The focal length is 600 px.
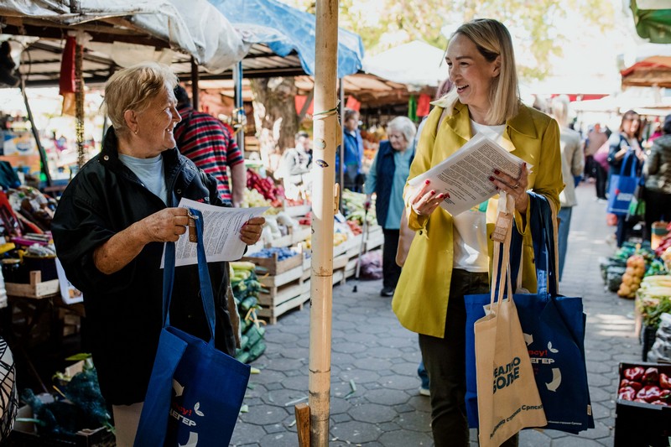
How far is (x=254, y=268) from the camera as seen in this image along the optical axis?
18.5 ft

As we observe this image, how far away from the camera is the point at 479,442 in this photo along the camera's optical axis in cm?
222

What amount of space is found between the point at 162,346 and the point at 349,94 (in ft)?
46.5

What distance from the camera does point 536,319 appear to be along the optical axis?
2.31 metres

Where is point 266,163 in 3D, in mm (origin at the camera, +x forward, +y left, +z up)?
(12336, 1418, 1221)

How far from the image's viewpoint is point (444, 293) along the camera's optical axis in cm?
248

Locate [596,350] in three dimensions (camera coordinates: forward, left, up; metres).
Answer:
(5.46, -2.37, -1.15)

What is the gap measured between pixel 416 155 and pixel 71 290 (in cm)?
272

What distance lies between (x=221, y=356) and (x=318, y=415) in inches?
19.7

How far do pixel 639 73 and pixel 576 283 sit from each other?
9.82 feet

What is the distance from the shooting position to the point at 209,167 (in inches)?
209

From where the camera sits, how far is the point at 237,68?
6.88 meters

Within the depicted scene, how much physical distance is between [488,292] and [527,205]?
393mm

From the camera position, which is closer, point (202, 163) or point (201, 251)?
point (201, 251)

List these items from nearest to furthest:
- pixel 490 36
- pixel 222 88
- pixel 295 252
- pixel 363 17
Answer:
1. pixel 490 36
2. pixel 295 252
3. pixel 222 88
4. pixel 363 17

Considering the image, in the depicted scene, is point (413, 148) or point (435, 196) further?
point (413, 148)

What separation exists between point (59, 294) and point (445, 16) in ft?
56.6

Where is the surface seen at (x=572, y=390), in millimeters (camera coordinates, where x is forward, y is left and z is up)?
(2355, -927, -653)

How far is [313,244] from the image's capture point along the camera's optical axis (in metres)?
2.18

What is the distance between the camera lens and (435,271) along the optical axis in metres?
2.50

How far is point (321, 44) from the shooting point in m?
2.08

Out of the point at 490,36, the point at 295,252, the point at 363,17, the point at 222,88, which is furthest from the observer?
the point at 363,17

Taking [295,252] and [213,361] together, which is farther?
[295,252]
